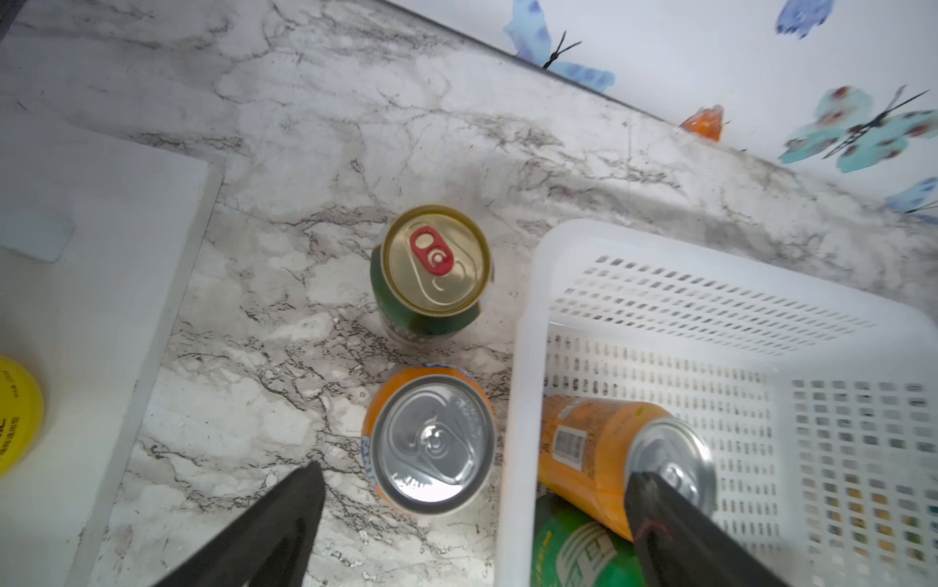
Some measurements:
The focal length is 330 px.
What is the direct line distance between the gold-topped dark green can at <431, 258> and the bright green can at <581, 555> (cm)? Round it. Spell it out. seventeen centimetres
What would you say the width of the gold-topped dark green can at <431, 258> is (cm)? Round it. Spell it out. six centimetres
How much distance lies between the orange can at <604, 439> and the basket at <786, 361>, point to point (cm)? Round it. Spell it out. twenty-eight centimetres
